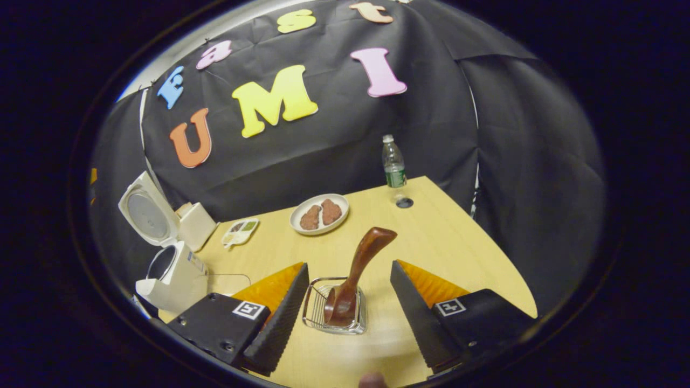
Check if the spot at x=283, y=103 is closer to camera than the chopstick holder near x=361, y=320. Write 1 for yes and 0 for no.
0
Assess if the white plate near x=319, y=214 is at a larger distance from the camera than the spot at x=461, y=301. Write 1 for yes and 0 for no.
1
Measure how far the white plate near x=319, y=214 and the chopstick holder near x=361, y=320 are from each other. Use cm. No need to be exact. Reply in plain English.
I'd say 42 centimetres.
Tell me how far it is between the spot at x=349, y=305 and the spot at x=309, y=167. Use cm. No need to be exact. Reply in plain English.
Approximately 62 centimetres.
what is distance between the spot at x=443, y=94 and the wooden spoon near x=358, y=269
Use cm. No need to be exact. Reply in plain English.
They're about 86 centimetres apart.
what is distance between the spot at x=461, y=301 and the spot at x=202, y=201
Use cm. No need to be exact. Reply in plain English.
Approximately 106 centimetres.
